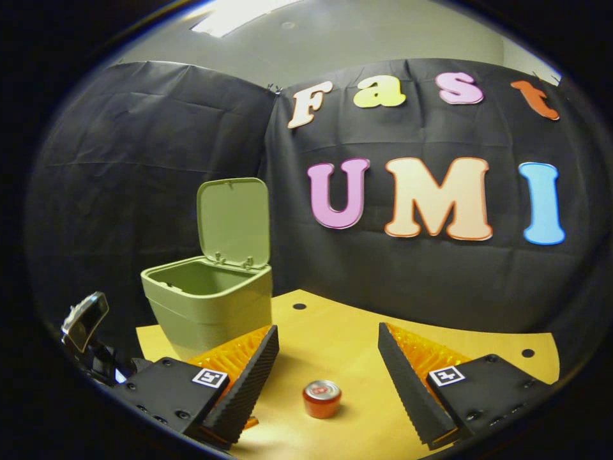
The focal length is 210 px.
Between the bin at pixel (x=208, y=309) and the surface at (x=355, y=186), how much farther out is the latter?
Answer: roughly 53.4 cm
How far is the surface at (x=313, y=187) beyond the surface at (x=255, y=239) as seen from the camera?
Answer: roughly 52.2 cm
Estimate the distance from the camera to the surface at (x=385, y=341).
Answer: roughly 11.5 cm
